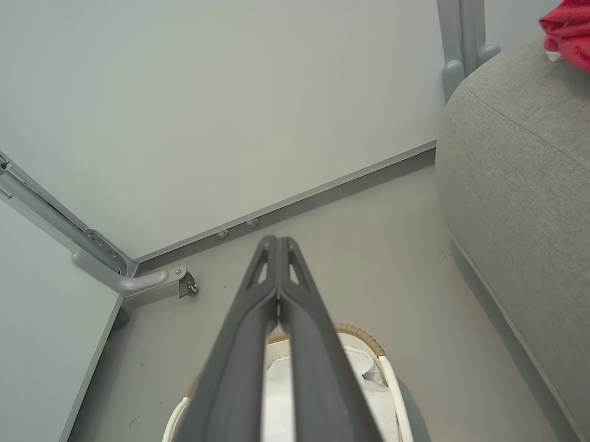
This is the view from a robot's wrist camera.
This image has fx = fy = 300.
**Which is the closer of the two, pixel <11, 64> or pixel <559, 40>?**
Pixel <559, 40> is closer to the camera.

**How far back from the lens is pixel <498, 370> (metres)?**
It's about 0.396 meters away.

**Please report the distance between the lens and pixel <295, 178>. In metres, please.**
Estimated at 0.689 meters.

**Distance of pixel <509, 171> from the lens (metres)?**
I'd say 0.270 meters.

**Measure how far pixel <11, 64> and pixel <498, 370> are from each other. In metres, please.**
Approximately 0.907 meters.

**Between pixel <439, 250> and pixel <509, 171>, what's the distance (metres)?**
Straight line: 0.304 meters.

